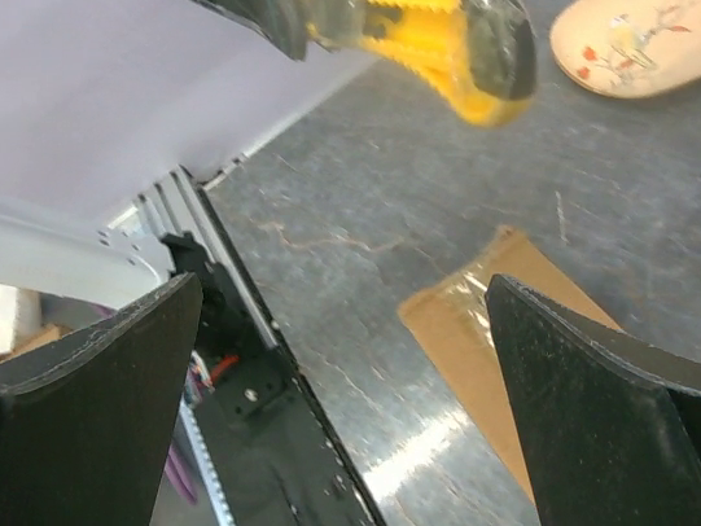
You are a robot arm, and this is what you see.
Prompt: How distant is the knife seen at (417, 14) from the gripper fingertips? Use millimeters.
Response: 77 mm

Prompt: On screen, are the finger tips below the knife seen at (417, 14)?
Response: yes

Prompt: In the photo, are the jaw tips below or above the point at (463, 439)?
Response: above

